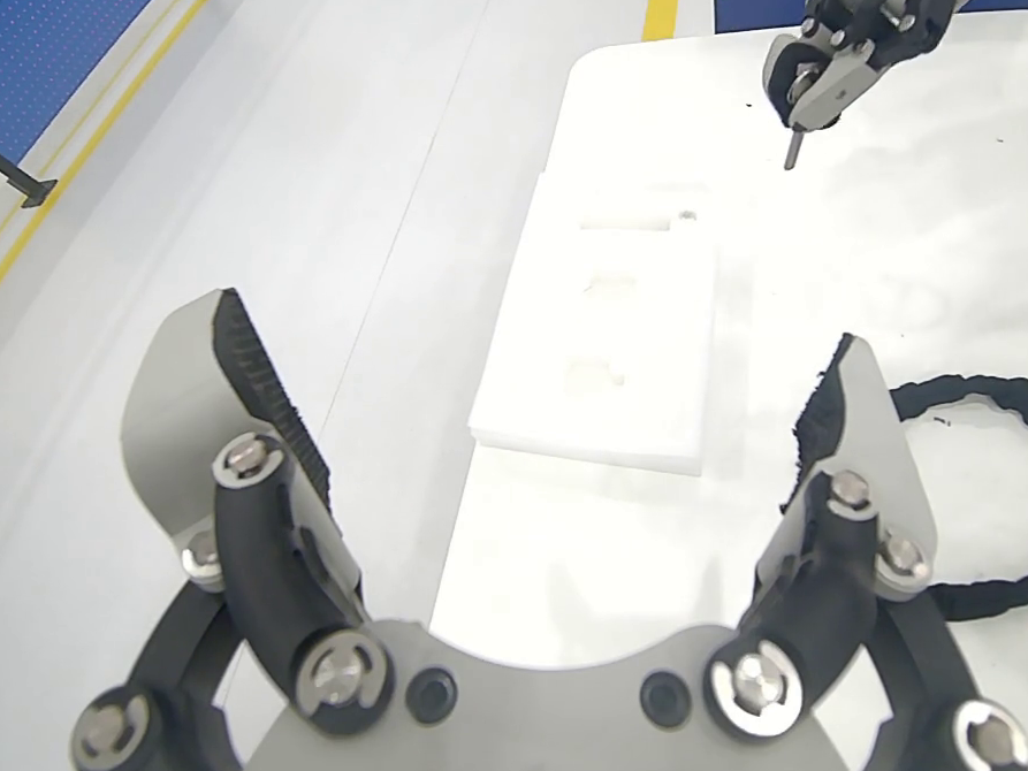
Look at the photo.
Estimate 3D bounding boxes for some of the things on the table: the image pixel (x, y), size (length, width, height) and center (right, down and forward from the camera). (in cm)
1. white foam block: [600, 351], [29.2, 19.2, 3.8], [8.9, -7.1, 51.5] cm

